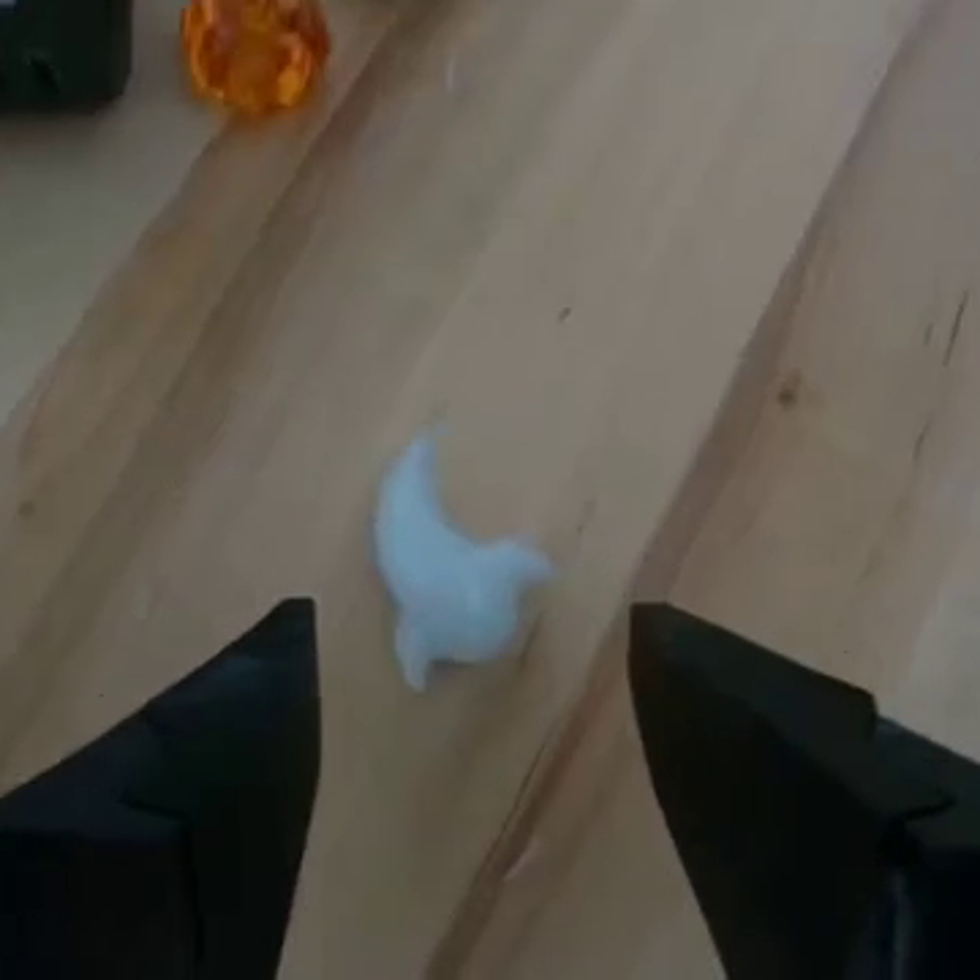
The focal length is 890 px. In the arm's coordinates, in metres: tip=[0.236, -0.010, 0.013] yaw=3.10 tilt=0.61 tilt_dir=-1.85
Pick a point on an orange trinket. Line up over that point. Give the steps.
Orange trinket: pixel (254, 42)
Where the gripper would land: (458, 663)
Error right in the picture ≈ -0.034 m
Error up in the picture ≈ 0.096 m
Picture right, in the arm's axes = (cos(yaw), sin(yaw)) = (cos(3.10), sin(3.10)) = (-0.999, 0.042)
Picture up, in the arm's axes = (-sin(yaw), cos(yaw)) = (-0.042, -0.999)
Move = error right × picture right + error up × picture up = -0.034 × (-0.999, 0.042) + 0.096 × (-0.042, -0.999) = (0.030, -0.097) m
Target = tip + move = (0.236, -0.010) + (0.030, -0.097) = (0.266, -0.107) m
Length of the move = √(0.030² + (-0.097)²) = 0.102 m
Lined up already (within 0.02 m)? 0.102 ≥ 0.02, so no
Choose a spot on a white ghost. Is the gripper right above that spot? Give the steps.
White ghost: pixel (458, 581)
Where the gripper would land: (458, 663)
Error right in the picture ≈ 0.001 m
Error up in the picture ≈ 0.012 m
Picture right, in the arm's axes = (cos(yaw), sin(yaw)) = (cos(3.10), sin(3.10)) = (-0.999, 0.042)
Picture up, in the arm's axes = (-sin(yaw), cos(yaw)) = (-0.042, -0.999)
Move = error right × picture right + error up × picture up = 0.001 × (-0.999, 0.042) + 0.012 × (-0.042, -0.999) = (-0.002, -0.012) m
Target = tip + move = (0.236, -0.010) + (-0.002, -0.012) = (0.234, -0.022) m
Length of the move = √((-0.002)² + (-0.012)²) = 0.012 m
Lined up (within 0.02 m)? 0.012 < 0.02, so yes
